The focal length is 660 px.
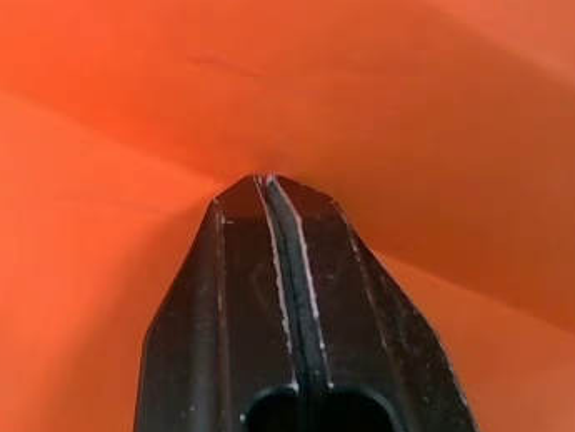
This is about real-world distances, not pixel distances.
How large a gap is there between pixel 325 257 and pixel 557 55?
0.115 ft

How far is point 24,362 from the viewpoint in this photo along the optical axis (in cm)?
8.3

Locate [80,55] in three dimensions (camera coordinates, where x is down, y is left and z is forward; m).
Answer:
(-0.022, 0.028, 0.086)

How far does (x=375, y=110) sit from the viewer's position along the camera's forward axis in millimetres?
84

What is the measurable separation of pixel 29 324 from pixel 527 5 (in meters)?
0.072

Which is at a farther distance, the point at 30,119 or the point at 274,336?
the point at 30,119

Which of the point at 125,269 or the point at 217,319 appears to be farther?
the point at 125,269

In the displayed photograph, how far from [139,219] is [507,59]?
0.174 feet

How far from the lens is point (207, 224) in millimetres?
77

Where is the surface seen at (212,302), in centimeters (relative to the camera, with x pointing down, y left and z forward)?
(0.9, 0.8, 6.7)

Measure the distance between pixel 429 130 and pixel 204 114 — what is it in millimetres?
30

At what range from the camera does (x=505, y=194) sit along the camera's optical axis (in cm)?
9.2

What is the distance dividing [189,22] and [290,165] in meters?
0.025

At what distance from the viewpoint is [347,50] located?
0.078 meters

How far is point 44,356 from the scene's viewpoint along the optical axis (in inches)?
3.31

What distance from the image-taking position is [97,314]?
0.088 m

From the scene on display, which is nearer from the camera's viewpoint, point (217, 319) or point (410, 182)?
point (217, 319)

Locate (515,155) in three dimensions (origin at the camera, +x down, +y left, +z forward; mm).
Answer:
(-8, -29, 87)

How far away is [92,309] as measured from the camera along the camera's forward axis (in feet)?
0.289

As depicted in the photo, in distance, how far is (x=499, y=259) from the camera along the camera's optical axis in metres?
0.103

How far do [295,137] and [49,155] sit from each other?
0.036 meters
